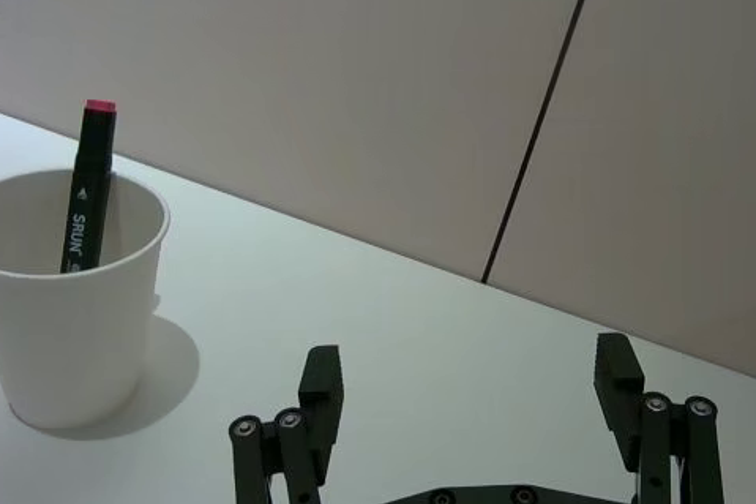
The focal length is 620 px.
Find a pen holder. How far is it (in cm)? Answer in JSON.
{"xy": [56, 334], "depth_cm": 30.7}
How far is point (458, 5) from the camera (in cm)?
47.8
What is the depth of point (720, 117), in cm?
47.2
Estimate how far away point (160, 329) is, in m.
0.426
